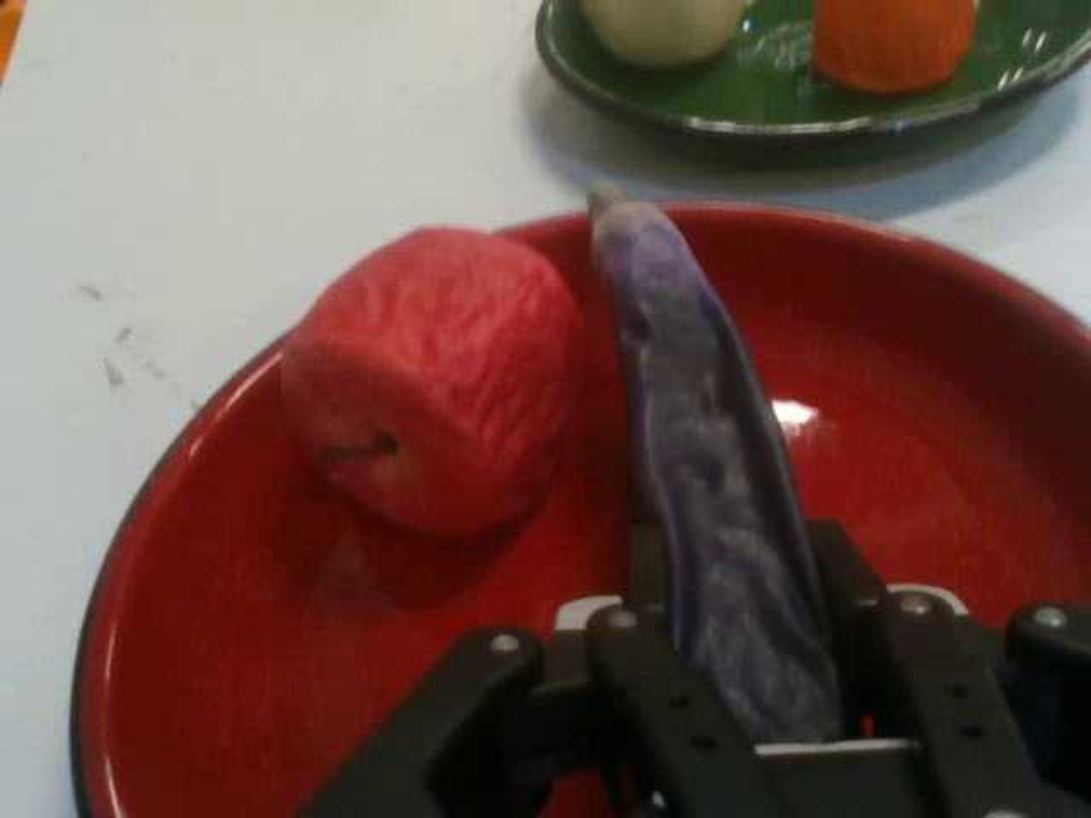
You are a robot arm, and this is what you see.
**Question:** depth of the apple
**Answer:** 9.0in.

**Question:** Tell me how wide the apple is.
**Answer:** 2.8in.

